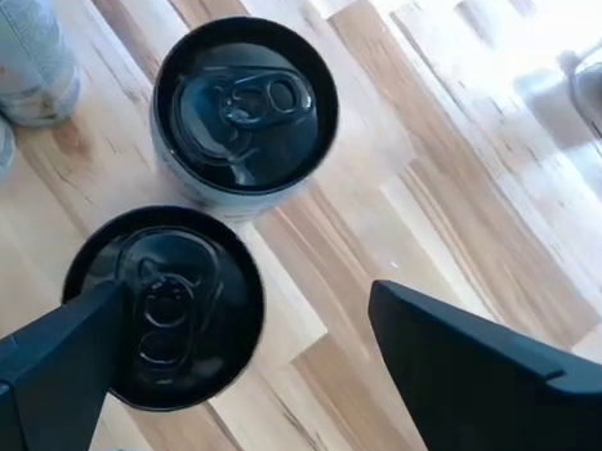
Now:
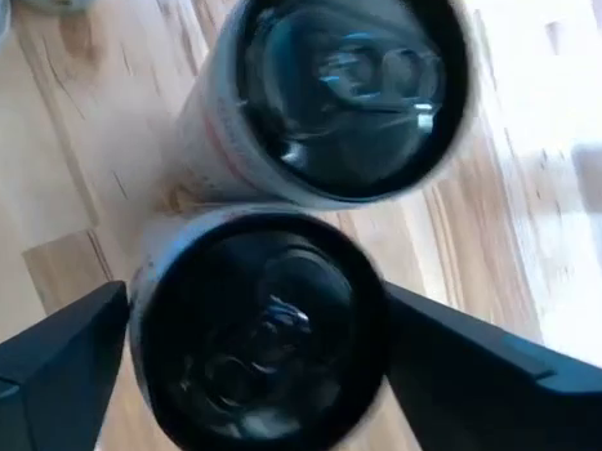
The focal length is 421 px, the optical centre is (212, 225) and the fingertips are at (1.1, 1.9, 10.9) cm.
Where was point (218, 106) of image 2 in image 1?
[161, 158]
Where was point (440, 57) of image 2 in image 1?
[303, 76]
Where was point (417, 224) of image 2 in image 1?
[403, 206]
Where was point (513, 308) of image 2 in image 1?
[524, 254]
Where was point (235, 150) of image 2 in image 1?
[186, 181]
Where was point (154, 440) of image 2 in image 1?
out of view
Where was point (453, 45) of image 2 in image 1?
[316, 64]
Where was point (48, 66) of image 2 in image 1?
[51, 168]
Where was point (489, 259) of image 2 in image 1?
[482, 217]
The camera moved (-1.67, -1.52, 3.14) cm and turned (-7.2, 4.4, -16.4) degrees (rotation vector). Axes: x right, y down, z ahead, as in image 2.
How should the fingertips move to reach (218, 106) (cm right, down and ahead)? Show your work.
Same point in image 1: (161, 158)
Lens distortion: small
Without the rotation = (161, 158) rotated by (7.2, -4.4, 16.4) degrees = (156, 85)
Parallax in x = 156 − 218 = -62 px
Pixels from centre = 156 − 212 = -56 px
Depth = (focal length × move right − pixels from centre × move ahead) ÷ parallax = (421 × (-1.67) − (-56) × 3.14) ÷ (-62) = (-703.07 − (-175.84)) ÷ (-62) = -527.23 ÷ (-62) = 8.5 cm
Right of the camera = (x − centre x) × depth ÷ focal length = (218 − 212) × 8.5 ÷ 421 = 0.1 cm
Down from the camera = (y − centre y) × depth ÷ focal length = (106 − 225) × 8.5 ÷ 421 = -2.4 cm
From the fingertips = (right, down, depth) − fingertips = (0.1, -2.4, 8.5) − (1.1, 1.9, 10.9) = (-1.0, -4.3, -2.4) cm
Between the fingers? no
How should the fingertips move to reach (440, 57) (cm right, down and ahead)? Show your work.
Same point in image 1: (303, 76)
Lens distortion: small
Without the rotation = (303, 76) rotated by (7.2, -4.4, 16.4) degrees = (321, 46)
Parallax in x = 321 − 440 = -119 px
Pixels from centre = 321 − 212 = 109 px
Depth = (focal length × move right − pixels from centre × move ahead) ÷ parallax = (421 × (-1.67) − 109 × 3.14) ÷ (-119) = (-703.07 − 342.26) ÷ (-119) = -1045.33 ÷ (-119) = 8.8 cm
Right of the camera = (x − centre x) × depth ÷ focal length = (440 − 212) × 8.8 ÷ 421 = 4.8 cm
Down from the camera = (y − centre y) × depth ÷ focal length = (57 − 225) × 8.8 ÷ 421 = -3.5 cm
From the fingertips = (right, down, depth) − fingertips = (4.8, -3.5, 8.8) − (1.1, 1.9, 10.9) = (3.7, -5.4, -2.1) cm
Between the fingers? no
